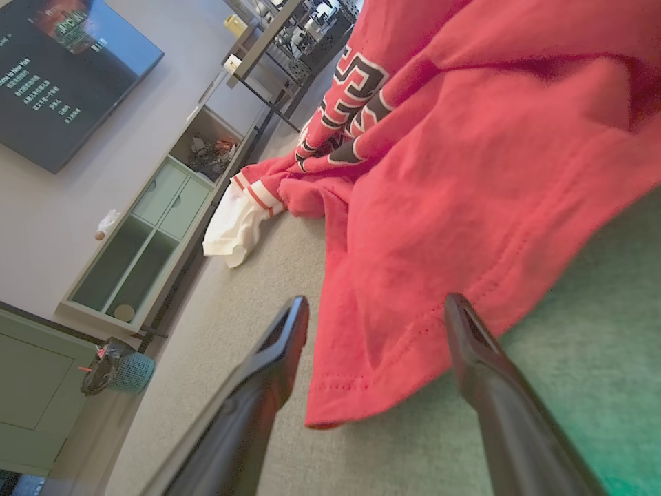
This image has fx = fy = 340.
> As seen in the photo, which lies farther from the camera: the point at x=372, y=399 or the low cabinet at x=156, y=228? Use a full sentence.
As for the point at x=372, y=399 and the low cabinet at x=156, y=228, the farther away is the low cabinet at x=156, y=228.
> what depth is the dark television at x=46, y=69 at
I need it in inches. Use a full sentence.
Along the camera's viewing axis, the dark television at x=46, y=69 is 85.7 inches out.
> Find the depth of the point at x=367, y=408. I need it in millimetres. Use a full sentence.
The distance from the camera to the point at x=367, y=408 is 112 millimetres.
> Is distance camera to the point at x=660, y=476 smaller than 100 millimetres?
yes
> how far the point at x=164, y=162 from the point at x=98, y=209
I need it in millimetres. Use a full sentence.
The estimated distance from the point at x=98, y=209 to the point at x=164, y=162 is 485 millimetres.
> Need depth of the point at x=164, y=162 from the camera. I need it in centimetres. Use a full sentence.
The camera is separated from the point at x=164, y=162 by 214.6 centimetres.
